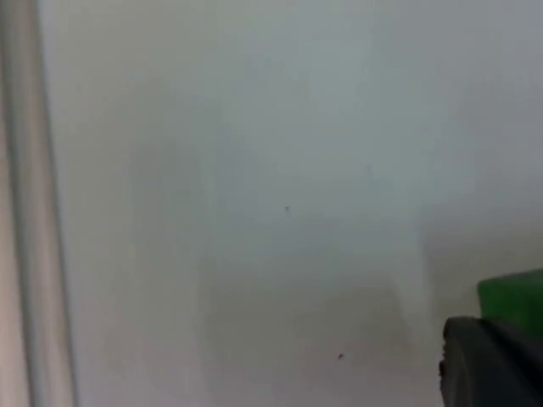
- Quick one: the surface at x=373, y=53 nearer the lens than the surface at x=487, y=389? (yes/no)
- no
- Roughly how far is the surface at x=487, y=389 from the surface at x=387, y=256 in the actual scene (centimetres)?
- around 7.6 cm
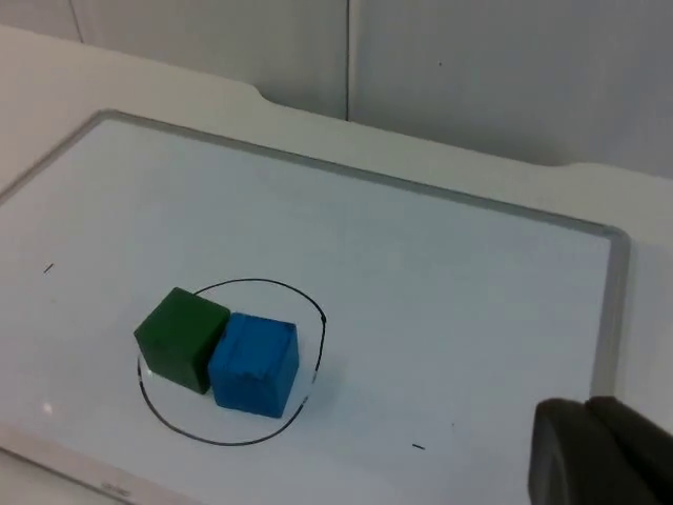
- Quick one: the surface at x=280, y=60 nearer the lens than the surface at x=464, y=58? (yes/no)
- no
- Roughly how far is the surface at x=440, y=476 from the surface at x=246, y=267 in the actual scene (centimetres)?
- around 24.5 cm
